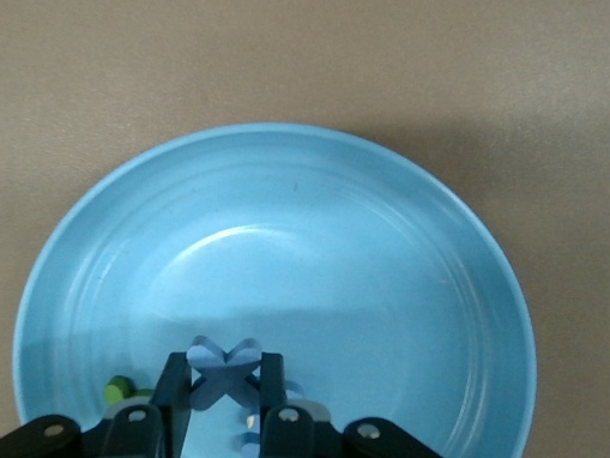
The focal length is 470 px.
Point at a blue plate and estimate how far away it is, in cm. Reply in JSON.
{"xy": [299, 237], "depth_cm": 19.0}
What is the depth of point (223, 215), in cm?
19.0
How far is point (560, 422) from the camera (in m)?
0.201
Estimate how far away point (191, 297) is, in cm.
19.7
